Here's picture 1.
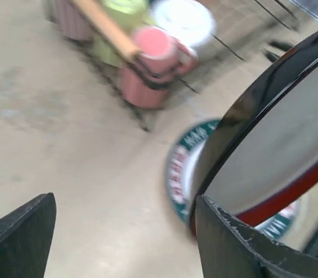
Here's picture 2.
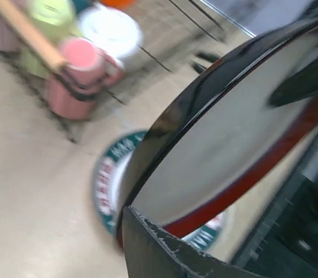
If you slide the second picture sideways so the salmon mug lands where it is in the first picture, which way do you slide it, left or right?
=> Right.
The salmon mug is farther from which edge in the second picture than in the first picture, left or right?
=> Right.
